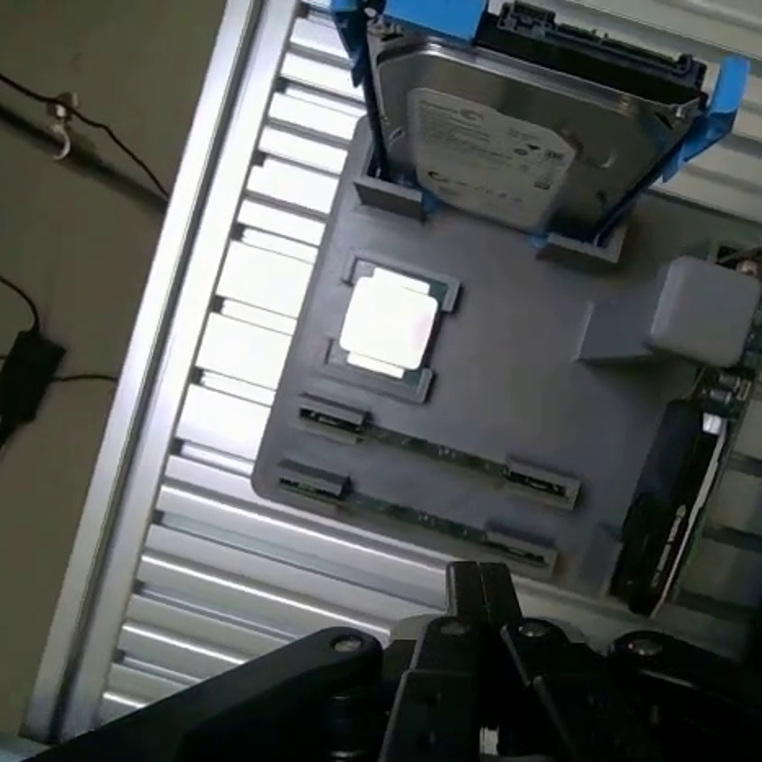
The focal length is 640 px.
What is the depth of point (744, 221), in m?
0.334
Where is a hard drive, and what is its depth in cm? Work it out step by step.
Position in the image: (527, 121)
Edge pixels: (356, 63), (678, 166)
Size in pixels = √((678 − 356)² + (166 − 63)²) = 338 px
True size ≈ 10.9 cm
Distance = focal length × true size ÷ size in pixels = 640 × 10.9 ÷ 338 = 20.6 cm
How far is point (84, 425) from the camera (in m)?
1.199
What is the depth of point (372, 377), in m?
0.322
